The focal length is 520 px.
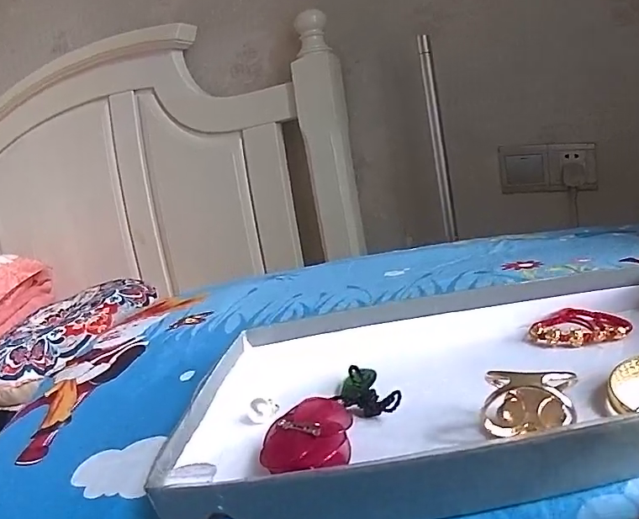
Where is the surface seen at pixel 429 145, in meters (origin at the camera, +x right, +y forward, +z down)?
(0.177, 0.862, -0.199)

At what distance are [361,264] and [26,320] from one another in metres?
0.708

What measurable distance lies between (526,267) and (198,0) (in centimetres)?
93.3

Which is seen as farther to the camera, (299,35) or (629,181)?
(299,35)

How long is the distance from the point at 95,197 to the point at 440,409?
1.111m

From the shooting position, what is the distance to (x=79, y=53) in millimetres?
1046

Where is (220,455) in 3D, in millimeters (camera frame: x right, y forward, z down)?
(-53, 245, 94)

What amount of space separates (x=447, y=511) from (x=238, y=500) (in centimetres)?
7.8

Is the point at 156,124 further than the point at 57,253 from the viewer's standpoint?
No

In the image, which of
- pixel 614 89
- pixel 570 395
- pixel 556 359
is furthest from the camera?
pixel 614 89

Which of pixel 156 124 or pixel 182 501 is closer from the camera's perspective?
pixel 182 501

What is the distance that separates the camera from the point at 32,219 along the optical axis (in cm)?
124.2

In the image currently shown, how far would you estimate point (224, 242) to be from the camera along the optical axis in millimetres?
1062

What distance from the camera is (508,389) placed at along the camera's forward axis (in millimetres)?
187

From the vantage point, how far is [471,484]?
163 mm

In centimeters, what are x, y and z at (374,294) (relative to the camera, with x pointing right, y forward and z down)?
(5.0, 47.4, 3.2)

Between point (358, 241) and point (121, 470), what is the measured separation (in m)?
0.736

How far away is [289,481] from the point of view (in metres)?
0.169

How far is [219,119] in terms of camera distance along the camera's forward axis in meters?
1.003

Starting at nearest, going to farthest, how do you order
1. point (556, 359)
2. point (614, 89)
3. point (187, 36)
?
point (556, 359) < point (614, 89) < point (187, 36)

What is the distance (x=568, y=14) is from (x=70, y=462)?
963 mm

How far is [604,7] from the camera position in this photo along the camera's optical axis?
766 millimetres

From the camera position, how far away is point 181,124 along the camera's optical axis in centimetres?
103.7
